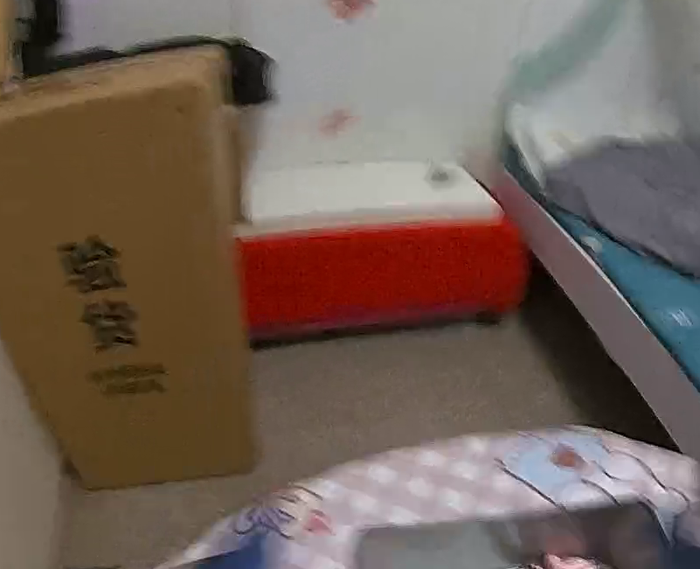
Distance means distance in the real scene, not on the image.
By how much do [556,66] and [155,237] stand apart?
4.060 feet

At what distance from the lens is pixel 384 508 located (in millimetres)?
293

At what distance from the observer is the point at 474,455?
324mm

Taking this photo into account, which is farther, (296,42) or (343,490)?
(296,42)

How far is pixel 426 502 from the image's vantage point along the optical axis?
29.6 centimetres

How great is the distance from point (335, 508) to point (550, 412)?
1.107m

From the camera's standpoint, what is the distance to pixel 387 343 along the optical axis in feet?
4.880

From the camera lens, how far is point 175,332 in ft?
3.020

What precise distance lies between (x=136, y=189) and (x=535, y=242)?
40.31 inches

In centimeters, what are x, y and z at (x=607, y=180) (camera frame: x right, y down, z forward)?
(63.0, -27.9, 123.2)

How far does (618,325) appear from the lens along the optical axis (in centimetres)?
103.2

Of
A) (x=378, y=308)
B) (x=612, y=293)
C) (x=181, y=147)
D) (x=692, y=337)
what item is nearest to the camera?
(x=181, y=147)

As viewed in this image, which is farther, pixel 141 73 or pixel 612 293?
pixel 612 293

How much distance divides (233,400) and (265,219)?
44.4cm

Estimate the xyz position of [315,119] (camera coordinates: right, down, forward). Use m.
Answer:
(-0.110, -0.459, 1.463)

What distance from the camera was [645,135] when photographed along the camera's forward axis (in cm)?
149.6

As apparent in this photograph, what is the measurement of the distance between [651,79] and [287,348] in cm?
142.4

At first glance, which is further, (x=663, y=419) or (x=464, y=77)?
(x=464, y=77)

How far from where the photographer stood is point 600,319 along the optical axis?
109.9 centimetres

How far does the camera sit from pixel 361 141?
59.95 inches

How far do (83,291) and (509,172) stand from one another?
3.867 ft

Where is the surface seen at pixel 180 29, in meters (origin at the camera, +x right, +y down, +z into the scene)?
(-0.466, -0.664, 1.250)

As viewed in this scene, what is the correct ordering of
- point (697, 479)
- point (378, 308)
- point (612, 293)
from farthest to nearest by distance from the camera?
point (378, 308), point (612, 293), point (697, 479)
